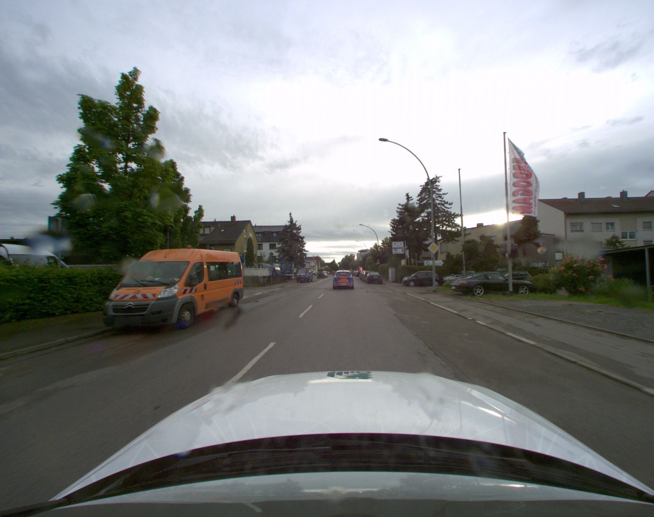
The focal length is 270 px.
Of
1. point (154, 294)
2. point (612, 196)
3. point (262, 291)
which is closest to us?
point (154, 294)

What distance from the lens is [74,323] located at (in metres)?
9.02

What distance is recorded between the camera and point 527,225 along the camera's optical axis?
1093 inches

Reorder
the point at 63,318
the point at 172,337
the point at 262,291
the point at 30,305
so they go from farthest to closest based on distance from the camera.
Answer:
the point at 262,291 → the point at 63,318 → the point at 30,305 → the point at 172,337

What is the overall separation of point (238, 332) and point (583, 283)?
16.2m

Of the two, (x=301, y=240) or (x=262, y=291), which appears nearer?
(x=262, y=291)

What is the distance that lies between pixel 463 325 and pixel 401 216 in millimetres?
33878

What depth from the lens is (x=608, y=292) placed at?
1146cm

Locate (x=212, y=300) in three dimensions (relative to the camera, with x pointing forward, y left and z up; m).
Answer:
(9.78, 3.98, -1.46)

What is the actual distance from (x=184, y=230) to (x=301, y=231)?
3586 centimetres

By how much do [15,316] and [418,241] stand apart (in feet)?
96.7

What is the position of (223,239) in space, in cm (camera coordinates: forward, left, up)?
(4496, 1648, 286)

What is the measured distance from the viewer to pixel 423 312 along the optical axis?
9381mm

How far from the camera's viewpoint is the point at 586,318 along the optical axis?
6.96m

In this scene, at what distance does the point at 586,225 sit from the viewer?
36.1m

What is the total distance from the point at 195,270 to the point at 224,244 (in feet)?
124

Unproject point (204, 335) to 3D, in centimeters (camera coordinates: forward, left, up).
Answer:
(710, 311, -194)

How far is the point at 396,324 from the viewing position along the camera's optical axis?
728 centimetres

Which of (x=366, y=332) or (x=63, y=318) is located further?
(x=63, y=318)

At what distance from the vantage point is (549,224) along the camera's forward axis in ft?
129

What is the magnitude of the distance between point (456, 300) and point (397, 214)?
28.9 m

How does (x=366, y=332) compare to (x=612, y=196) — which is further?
(x=612, y=196)

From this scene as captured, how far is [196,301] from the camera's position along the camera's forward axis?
8.71 m
